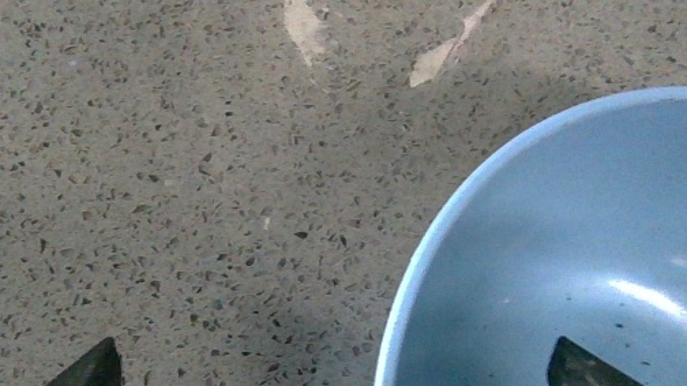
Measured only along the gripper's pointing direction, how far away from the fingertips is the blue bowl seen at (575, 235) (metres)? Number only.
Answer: 0.042
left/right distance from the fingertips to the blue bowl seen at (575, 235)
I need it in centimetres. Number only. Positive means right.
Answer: 6.6
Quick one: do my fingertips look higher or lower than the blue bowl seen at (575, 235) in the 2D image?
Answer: lower
